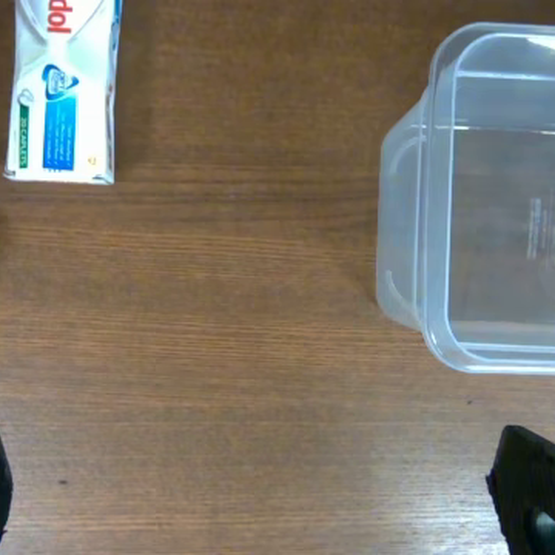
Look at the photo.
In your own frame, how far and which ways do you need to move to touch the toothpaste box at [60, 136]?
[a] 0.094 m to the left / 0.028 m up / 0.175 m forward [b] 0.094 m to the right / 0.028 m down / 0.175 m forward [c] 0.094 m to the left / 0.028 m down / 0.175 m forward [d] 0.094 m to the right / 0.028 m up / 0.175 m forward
a
